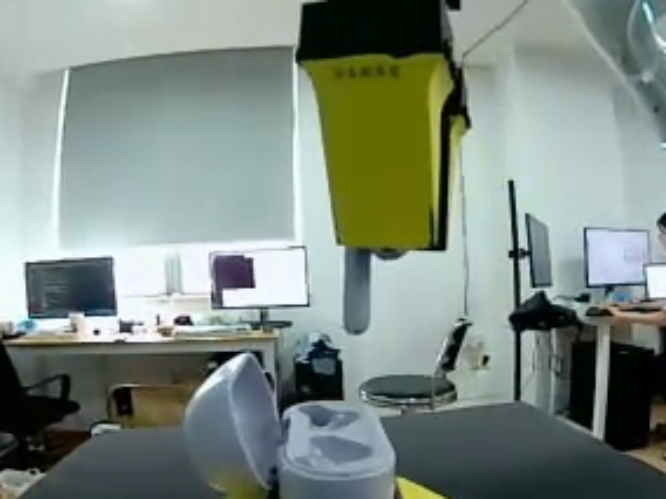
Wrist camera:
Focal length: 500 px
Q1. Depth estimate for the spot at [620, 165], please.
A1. ~2.77 meters

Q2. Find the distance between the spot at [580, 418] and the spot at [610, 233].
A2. ~1.09 meters

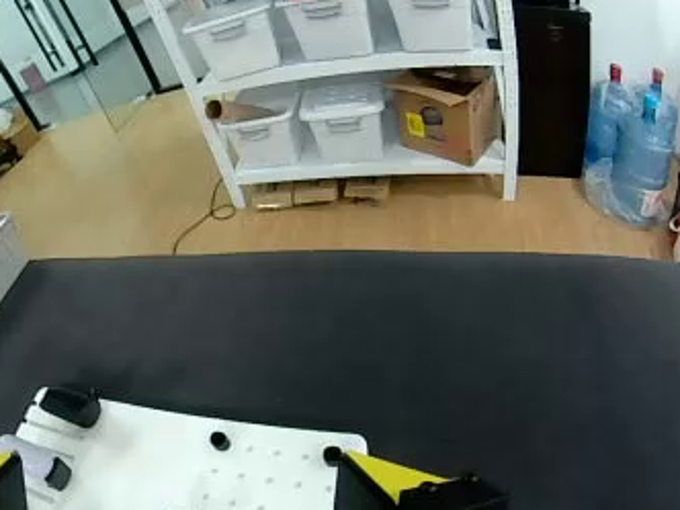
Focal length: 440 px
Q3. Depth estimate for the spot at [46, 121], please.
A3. ~3.45 meters

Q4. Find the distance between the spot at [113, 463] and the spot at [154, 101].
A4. ~3.53 meters

